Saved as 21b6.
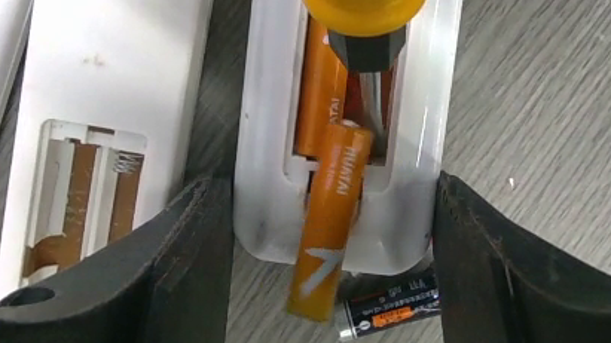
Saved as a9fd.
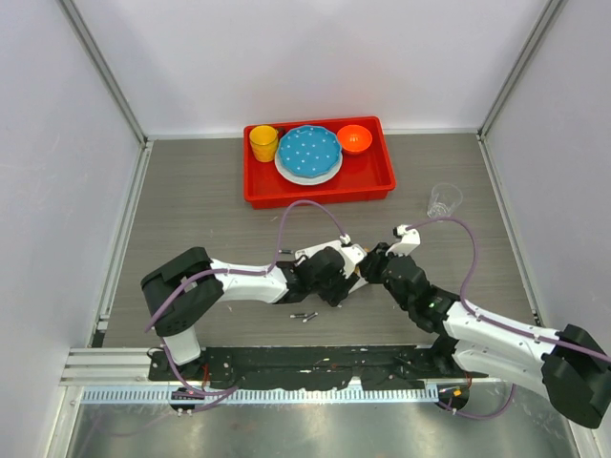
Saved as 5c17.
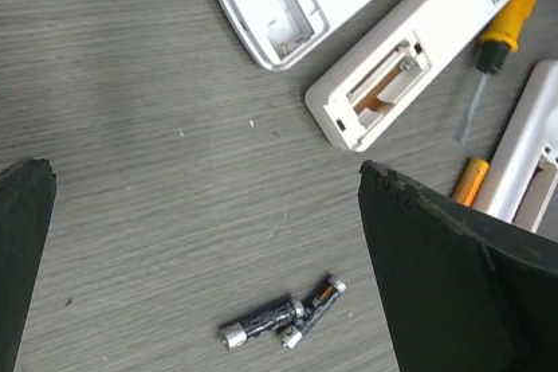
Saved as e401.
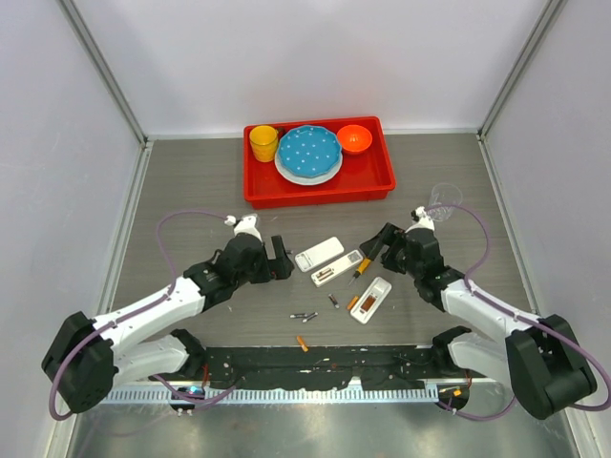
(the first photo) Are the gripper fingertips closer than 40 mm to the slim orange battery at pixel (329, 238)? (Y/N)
Y
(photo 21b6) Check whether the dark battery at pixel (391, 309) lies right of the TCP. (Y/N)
Y
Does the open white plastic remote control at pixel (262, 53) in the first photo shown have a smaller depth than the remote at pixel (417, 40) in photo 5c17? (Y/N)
Y
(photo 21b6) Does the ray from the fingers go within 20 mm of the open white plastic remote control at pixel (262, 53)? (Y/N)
N
